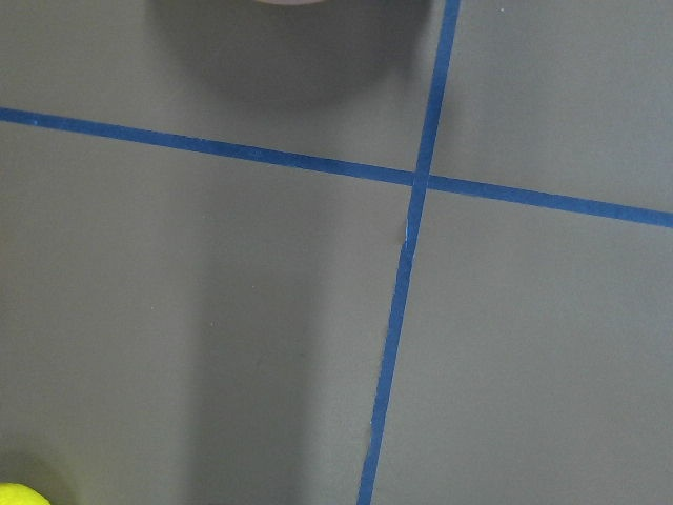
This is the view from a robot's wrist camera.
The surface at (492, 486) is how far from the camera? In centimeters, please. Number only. 35.1
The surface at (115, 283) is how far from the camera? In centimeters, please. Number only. 36.3
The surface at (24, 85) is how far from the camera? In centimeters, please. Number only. 36.1
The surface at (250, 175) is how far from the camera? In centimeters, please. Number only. 35.3
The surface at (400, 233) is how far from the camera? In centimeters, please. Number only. 34.8
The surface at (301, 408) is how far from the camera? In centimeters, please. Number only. 35.8
